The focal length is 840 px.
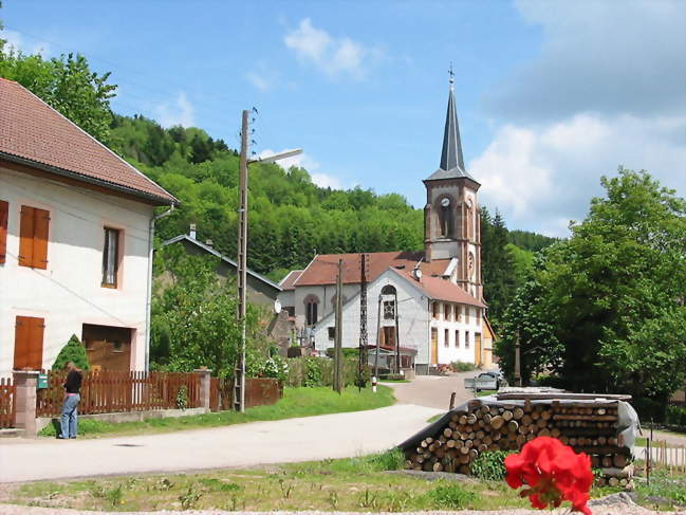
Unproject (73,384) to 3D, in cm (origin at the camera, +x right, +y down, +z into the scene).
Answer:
(-578, 272, 1813)

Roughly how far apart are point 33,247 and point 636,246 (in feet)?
95.9

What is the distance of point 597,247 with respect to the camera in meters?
41.4

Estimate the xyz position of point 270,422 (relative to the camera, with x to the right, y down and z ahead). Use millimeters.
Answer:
(-2158, 4879, 24986)

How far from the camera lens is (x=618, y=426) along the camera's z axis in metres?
12.5

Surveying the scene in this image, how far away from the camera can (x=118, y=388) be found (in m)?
21.3

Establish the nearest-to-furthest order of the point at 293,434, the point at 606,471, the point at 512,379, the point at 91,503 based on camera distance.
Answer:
the point at 91,503 < the point at 606,471 < the point at 293,434 < the point at 512,379

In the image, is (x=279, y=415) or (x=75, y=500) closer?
(x=75, y=500)

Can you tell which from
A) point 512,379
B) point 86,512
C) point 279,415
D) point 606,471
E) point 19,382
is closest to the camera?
point 86,512

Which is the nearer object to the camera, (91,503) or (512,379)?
(91,503)

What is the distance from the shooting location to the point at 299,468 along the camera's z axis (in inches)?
522

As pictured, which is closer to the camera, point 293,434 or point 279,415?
point 293,434

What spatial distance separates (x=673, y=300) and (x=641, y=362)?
5.65m

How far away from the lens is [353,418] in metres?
28.6

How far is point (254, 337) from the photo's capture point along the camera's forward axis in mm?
30752

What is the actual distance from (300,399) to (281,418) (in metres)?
4.28

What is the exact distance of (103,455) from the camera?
1489 centimetres

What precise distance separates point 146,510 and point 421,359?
69492mm

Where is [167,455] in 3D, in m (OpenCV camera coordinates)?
(-3.20, 3.60, 15.40)

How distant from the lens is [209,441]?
18.5 m

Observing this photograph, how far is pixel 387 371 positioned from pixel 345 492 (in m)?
55.5

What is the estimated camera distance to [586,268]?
42.0 m

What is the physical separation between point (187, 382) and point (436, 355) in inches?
2205
